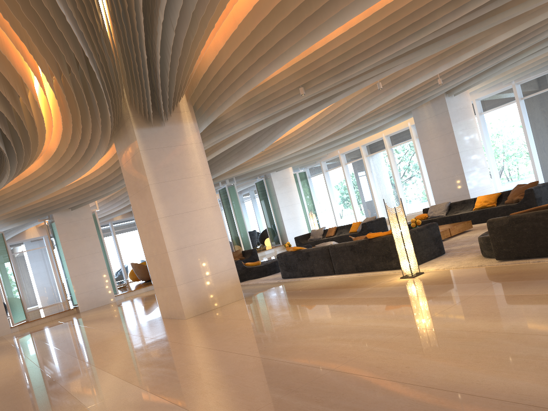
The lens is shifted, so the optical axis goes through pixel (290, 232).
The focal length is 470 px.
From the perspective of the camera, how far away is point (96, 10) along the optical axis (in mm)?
5649

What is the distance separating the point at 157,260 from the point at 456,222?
21.3 feet

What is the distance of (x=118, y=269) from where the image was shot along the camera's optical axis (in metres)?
24.7

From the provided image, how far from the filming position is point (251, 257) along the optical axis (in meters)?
16.5

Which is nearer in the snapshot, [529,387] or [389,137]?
[529,387]

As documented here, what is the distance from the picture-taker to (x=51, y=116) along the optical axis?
8410 mm

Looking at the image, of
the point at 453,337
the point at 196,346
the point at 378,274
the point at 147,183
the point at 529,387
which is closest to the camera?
the point at 529,387

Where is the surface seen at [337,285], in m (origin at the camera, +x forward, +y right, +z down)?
(7.84, 0.79, 0.87)

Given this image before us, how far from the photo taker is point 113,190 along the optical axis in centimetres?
1501

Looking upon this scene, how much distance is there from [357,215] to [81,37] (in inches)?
677

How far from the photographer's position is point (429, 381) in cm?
310

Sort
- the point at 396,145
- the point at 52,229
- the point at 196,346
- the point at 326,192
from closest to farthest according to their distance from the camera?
the point at 196,346 → the point at 52,229 → the point at 396,145 → the point at 326,192

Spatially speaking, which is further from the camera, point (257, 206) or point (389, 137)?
point (257, 206)

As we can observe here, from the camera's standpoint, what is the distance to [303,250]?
31.7ft

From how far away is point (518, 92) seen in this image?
14.5m

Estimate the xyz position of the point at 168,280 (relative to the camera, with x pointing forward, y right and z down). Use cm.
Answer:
(878, -226, 87)

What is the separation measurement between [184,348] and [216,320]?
150cm

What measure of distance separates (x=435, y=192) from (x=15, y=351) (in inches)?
473

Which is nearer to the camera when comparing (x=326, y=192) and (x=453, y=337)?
(x=453, y=337)

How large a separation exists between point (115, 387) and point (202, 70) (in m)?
5.10

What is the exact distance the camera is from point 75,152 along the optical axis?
10364mm

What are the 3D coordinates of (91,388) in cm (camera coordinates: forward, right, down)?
(533, -223, 174)

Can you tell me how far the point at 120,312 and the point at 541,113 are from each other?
1351cm
